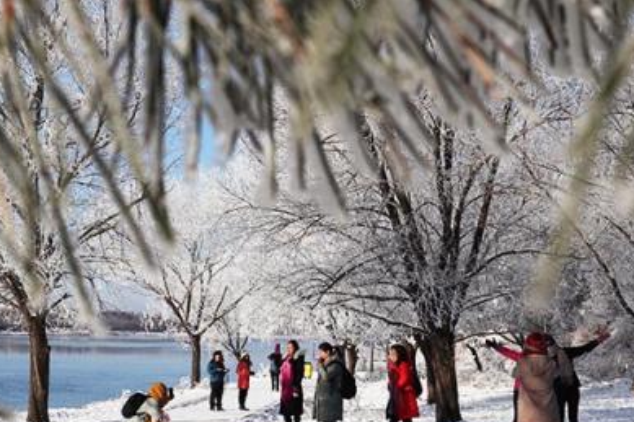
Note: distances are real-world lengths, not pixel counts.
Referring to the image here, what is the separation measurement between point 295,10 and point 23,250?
479 mm

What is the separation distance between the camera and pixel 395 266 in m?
15.8

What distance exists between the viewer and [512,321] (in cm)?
2486

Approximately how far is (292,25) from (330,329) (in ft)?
99.7

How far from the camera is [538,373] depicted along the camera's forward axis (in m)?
9.05

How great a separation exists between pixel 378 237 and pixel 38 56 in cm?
1517

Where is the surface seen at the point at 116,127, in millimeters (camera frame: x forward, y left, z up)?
(942, 207, 86)

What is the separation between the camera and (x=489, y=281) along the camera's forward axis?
17124 millimetres

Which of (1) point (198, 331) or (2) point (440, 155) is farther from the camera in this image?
(1) point (198, 331)

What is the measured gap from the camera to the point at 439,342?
53.1ft

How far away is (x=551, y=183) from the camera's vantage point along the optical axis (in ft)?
47.8

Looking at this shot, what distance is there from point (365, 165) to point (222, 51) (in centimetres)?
23

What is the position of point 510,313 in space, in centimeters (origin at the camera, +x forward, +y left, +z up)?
(2263, -473, -252)

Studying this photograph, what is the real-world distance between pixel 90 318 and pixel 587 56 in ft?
2.32

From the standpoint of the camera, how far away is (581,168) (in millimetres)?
738

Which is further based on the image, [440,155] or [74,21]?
[440,155]

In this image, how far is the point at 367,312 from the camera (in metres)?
16.6

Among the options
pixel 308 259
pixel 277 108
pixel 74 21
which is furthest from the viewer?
pixel 308 259

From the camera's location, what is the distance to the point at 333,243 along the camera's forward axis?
61.9ft

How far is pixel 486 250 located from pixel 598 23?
15.3 m

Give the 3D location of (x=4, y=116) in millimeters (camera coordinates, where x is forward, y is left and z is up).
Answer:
(14034, 4833, 1460)

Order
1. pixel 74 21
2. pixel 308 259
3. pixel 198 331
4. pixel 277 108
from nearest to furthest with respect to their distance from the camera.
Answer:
pixel 74 21 → pixel 277 108 → pixel 308 259 → pixel 198 331

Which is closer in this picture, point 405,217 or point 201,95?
point 201,95
